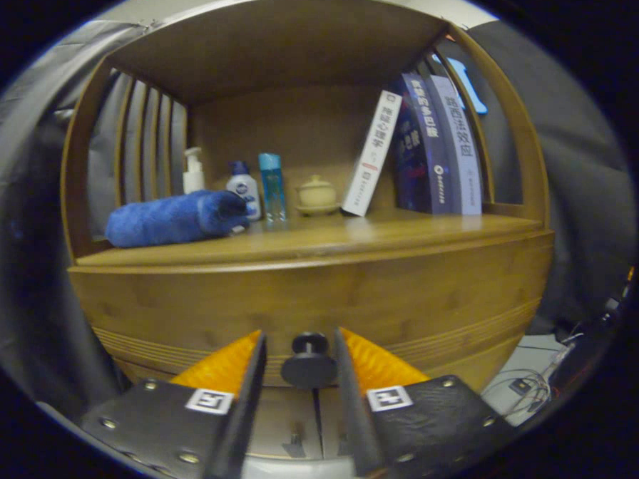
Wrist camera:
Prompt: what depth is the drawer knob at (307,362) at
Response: The drawer knob at (307,362) has a depth from the camera of 11.7 cm.

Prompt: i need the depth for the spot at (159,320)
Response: The camera sees the spot at (159,320) at a depth of 15.2 cm.

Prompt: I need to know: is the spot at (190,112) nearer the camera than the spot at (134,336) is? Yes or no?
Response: No.

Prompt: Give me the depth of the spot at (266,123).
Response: The spot at (266,123) is at a depth of 46.7 cm.

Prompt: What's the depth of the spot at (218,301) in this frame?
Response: The spot at (218,301) appears at a camera distance of 15.1 cm.

